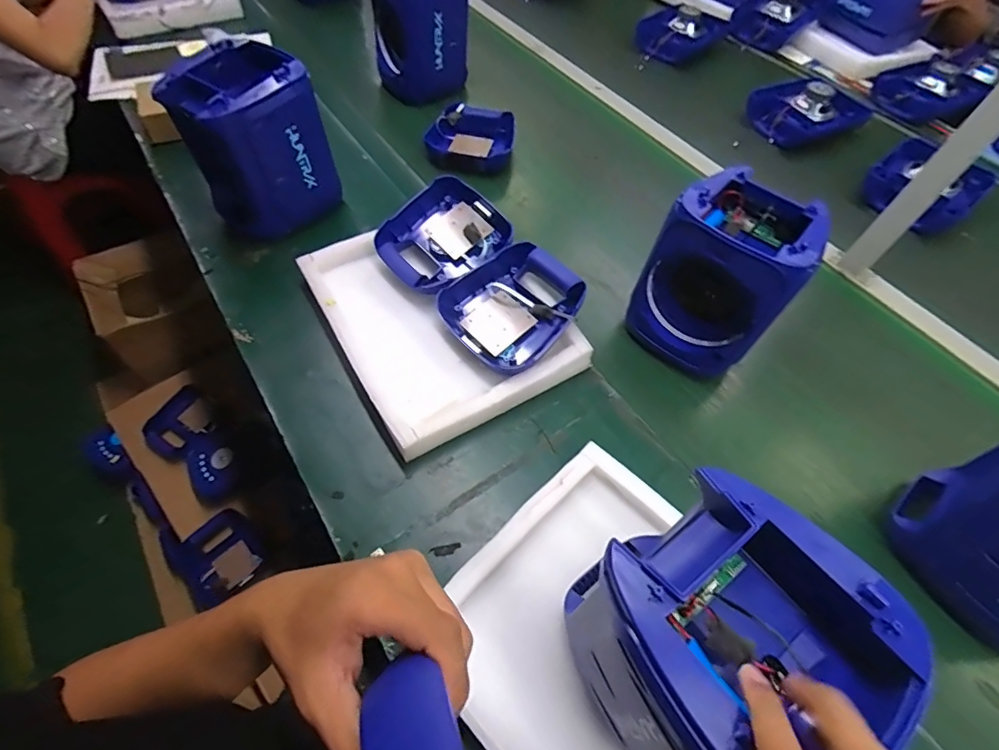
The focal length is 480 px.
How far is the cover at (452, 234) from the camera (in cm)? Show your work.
Endpoints: (398, 277), (488, 200)
Physical size ≈ 17.9 cm
Size in pixels = √((488 - 398)² + (277 - 200)²) = 118 px
Distance = focal length · physical size / size in pixels = 480 · 17.9 / 118 = 72.8 cm
